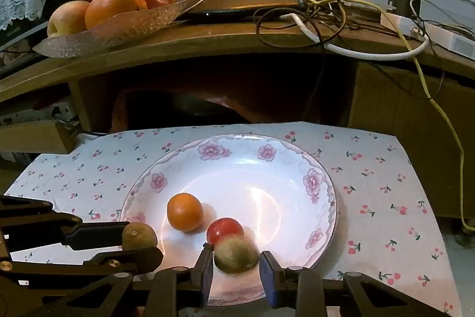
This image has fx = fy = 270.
Prompt: in the image, relative to the small orange seen at x=184, y=212, is the flowered plate seen at x=265, y=183 left or right?
Response: right

Prompt: To get the cherry-print cloth seen at x=387, y=235 over to the red tomato seen at x=225, y=227, would it have to go right or left in the image?
Response: left

Prompt: Is the small orange seen at x=184, y=212 skinnier than 76 millimeters?
Response: Yep

Prompt: To get to the flowered plate seen at x=265, y=183, what vertical direction in the photo does the cherry-print cloth seen at x=387, y=235 need to move in?
Response: up

